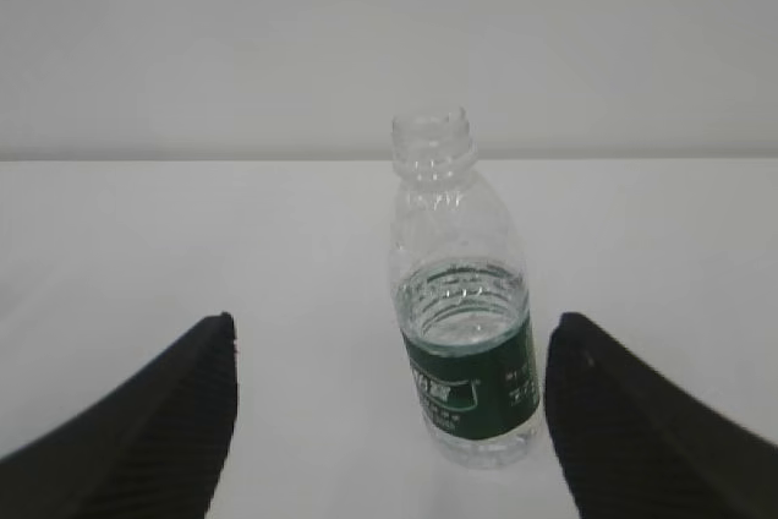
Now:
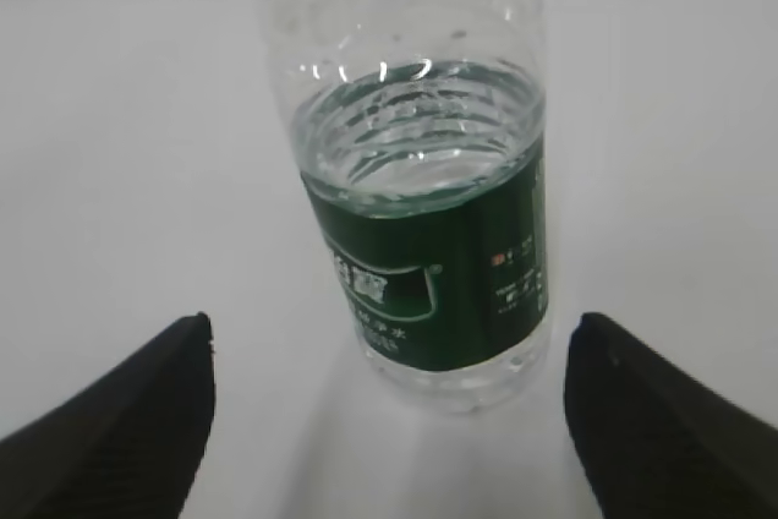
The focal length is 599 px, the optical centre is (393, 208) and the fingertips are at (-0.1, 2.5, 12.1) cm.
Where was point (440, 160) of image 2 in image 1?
[475, 319]
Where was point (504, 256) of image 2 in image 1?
[512, 374]
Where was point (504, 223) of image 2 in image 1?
[512, 357]
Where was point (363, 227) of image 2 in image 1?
[437, 360]
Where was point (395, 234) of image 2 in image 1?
[455, 365]
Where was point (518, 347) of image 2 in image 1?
[522, 426]
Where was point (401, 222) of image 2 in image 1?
[459, 359]
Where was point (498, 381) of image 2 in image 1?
[512, 446]
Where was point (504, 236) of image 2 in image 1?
[512, 364]
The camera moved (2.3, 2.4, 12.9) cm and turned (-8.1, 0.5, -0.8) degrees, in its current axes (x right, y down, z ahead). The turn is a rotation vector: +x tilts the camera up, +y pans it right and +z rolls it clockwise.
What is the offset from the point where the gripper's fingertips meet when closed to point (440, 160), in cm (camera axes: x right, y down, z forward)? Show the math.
Same point in image 1: (475, 319)
Lens distortion: small
Without the rotation = (475, 319) rotated by (8.1, -0.5, 0.8) degrees = (467, 234)
Parallax in y = 234 - 160 = 74 px
Pixels from centre = 234 - 208 = 26 px
Depth = (focal length × move down - pixels from centre × move ahead) / parallax = (599 × 2.4 - 26 × 12.9) / 74 = (1437.6 - 335.4) / 74 = 1102.2 / 74 = 14.9 cm
Right of the camera = (x - centre x) × depth / focal length = (440 - 393) × 14.9 / 599 = 1.2 cm
Down from the camera = (y - centre y) × depth / focal length = (160 - 208) × 14.9 / 599 = -1.2 cm
From the fingertips = (right, down, depth) - fingertips = (1.2, -1.2, 14.9) - (-0.1, 2.5, 12.1) = (1.3, -3.7, 2.8) cm
Between the fingers? no
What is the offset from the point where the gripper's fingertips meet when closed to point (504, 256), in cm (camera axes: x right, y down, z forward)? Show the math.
Same point in image 1: (512, 374)
Lens distortion: small
Without the rotation = (512, 374) rotated by (8.1, -0.5, 0.8) degrees = (502, 287)
Parallax in y = 287 - 256 = 31 px
Pixels from centre = 287 - 208 = 79 px
Depth = (focal length × move down - pixels from centre × move ahead) / parallax = (599 × 2.4 - 79 × 12.9) / 31 = (1437.6 - 1019.1) / 31 = 418.5 / 31 = 13.5 cm
Right of the camera = (x - centre x) × depth / focal length = (504 - 393) × 13.5 / 599 = 2.5 cm
Down from the camera = (y - centre y) × depth / focal length = (256 - 208) × 13.5 / 599 = 1.1 cm
From the fingertips = (right, down, depth) - fingertips = (2.5, 1.1, 13.5) - (-0.1, 2.5, 12.1) = (2.6, -1.4, 1.4) cm
Between the fingers? no
